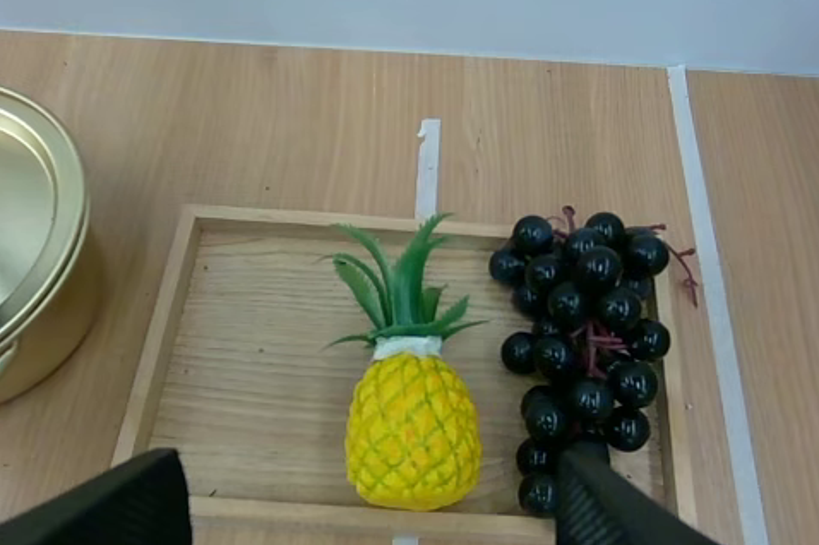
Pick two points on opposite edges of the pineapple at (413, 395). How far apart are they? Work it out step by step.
Physical span ≈ 10.9 cm
Endpoints: (402, 255), (423, 510)
Span in pixels = √((423 - 402)² + (510 - 255)²) = 256 px
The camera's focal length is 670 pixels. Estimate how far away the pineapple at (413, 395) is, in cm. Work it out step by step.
Distance from the camera = focal length · physical span / span in pixels = 670 · 10.9 / 256 = 28.5 cm
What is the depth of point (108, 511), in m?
0.091
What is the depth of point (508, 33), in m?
0.429
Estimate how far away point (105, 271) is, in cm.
35.9
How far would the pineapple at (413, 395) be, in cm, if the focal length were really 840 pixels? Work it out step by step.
Distance from the camera = focal length · physical span / span in pixels = 840 · 10.9 / 256 = 35.8 cm
